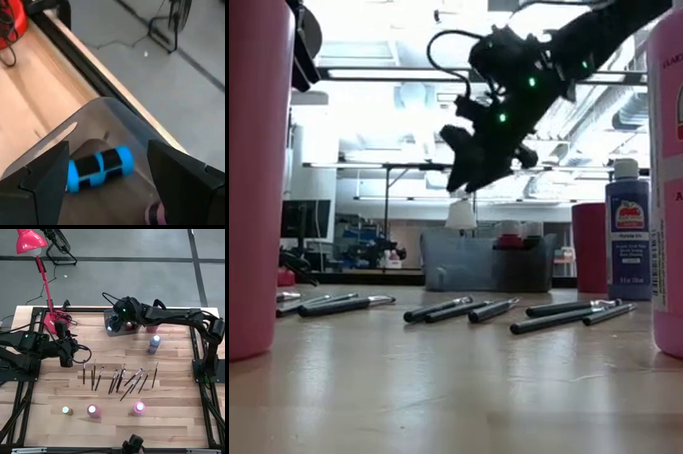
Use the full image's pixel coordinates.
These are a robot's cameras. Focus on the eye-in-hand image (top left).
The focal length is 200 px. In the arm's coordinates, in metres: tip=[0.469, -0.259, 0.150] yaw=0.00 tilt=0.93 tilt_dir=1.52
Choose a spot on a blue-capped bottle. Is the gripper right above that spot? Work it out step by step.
Blue-capped bottle: pixel (98, 168)
Spot straight below the gripper: (92, 198)
Offset right in the picture: about 0.004 m
Offset up in the picture: about 0.023 m
Picture right, in the arm's axes = (cos(yaw), sin(yaw)) = (cos(0.00), sin(0.00)) = (1.000, 0.000)
Picture up, in the arm's axes = (-sin(yaw), cos(yaw)) = (0.000, 1.000)
Move = offset right * picture right + offset up * picture up = 0.004 * (1.000, 0.000) + 0.023 * (0.000, 1.000) = (0.004, 0.023) m
New position = tip + move = (0.469, -0.259) + (0.004, 0.023) = (0.473, -0.236) m
Distance to move = sqrt(0.004^2 + 0.023^2) = 0.023 m
Lined up (within 0.02 m)? 0.023 >= 0.02, so no
